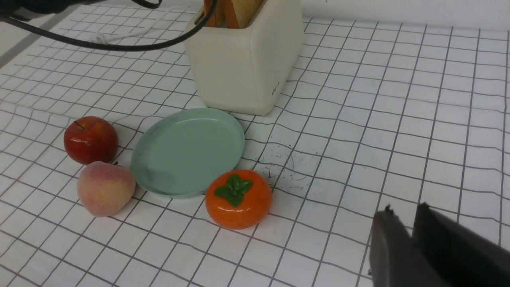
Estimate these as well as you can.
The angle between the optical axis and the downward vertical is 44°.
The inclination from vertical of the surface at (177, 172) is 89°.
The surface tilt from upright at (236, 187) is 88°.
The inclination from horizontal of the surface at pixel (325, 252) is 0°.
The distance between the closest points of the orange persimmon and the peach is 131 mm.
